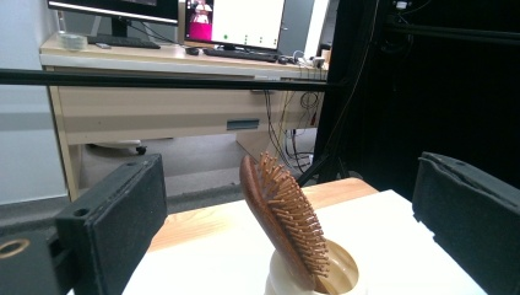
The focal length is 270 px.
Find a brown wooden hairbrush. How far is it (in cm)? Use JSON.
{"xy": [280, 207], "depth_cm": 20.1}
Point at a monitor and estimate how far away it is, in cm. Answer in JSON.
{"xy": [233, 23], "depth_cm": 163.5}
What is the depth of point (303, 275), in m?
0.220
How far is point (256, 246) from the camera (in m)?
0.419
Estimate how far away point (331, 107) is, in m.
1.491
